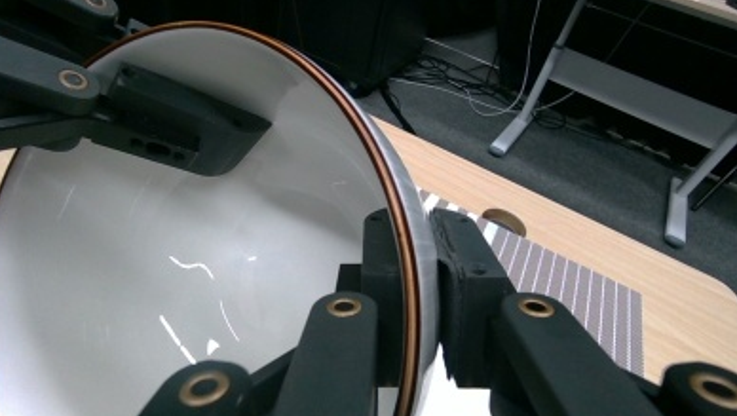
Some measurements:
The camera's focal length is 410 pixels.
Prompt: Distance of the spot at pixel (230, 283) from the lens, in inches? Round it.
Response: 5

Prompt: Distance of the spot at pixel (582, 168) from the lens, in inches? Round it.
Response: 72

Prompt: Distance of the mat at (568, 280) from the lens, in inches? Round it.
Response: 15

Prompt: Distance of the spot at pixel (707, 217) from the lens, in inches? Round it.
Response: 69

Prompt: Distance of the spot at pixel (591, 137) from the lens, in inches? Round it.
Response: 81

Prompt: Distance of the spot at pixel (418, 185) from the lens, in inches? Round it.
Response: 18

